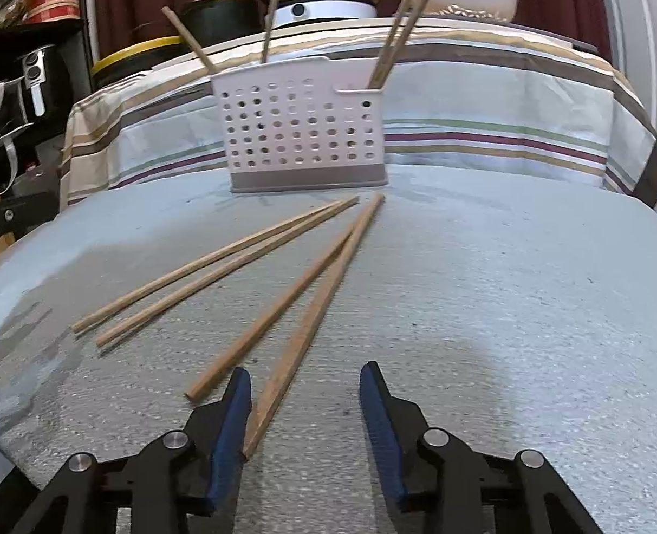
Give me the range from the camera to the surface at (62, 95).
71.4 cm
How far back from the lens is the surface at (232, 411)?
9.0 cm
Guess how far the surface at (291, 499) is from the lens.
8.5 cm
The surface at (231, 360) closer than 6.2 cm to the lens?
no
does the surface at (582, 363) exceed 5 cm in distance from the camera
yes
